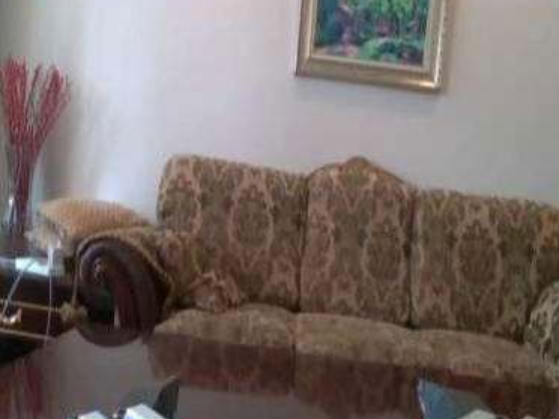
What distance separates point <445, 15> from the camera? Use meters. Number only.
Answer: 2.69
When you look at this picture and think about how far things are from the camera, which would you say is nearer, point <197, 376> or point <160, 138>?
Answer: point <197, 376>
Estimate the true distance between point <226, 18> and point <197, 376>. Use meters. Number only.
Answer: 1.96
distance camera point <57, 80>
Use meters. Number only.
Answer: 2.77
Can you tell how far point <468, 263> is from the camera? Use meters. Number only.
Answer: 2.35
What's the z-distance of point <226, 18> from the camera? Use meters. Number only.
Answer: 2.76
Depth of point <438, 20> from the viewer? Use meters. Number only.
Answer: 2.70
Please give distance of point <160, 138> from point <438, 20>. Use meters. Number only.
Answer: 1.61
